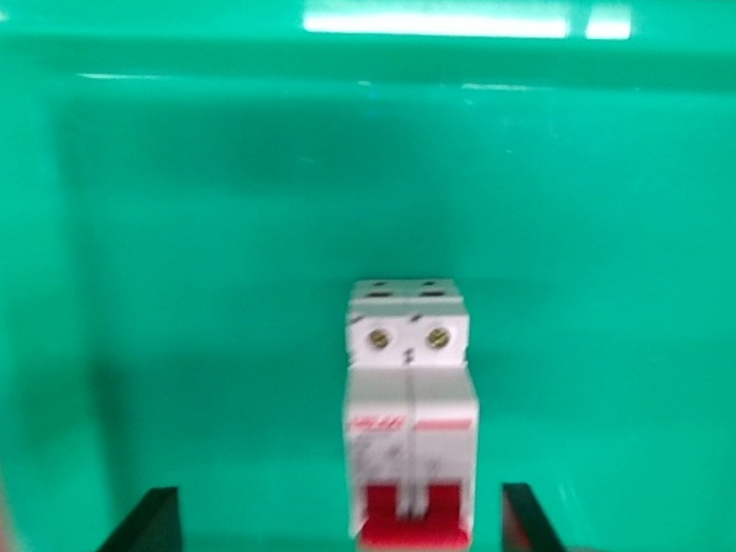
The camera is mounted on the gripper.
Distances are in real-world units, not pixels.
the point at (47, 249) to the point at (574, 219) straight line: 19.0 cm
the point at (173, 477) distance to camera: 23.9 cm
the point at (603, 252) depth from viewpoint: 20.3 cm
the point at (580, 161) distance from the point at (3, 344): 20.8 cm
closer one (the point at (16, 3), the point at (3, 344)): the point at (16, 3)
